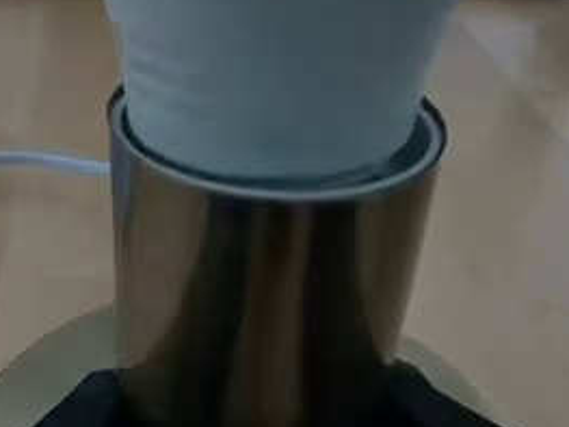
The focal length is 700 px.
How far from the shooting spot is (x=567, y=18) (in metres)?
0.498

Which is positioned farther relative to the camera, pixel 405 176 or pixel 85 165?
pixel 85 165

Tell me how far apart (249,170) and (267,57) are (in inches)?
0.46

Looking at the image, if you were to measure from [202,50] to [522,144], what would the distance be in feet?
1.032

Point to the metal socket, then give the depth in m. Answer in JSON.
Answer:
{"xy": [271, 317], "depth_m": 0.076}

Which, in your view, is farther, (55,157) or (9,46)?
(9,46)

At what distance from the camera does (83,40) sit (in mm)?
394

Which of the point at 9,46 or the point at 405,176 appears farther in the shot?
the point at 9,46

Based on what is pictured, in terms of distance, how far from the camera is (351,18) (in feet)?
0.211

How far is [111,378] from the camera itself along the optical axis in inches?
3.78

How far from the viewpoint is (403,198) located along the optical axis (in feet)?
0.248

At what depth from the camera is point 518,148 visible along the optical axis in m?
0.354

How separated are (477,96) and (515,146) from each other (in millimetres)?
47

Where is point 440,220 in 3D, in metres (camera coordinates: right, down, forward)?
(0.062, 0.003, 0.298)

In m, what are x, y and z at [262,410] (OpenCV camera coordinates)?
(-0.003, 0.023, 0.081)

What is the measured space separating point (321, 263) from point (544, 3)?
49.6cm

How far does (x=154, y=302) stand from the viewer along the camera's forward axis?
0.259ft

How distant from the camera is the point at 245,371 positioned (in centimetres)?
7.9
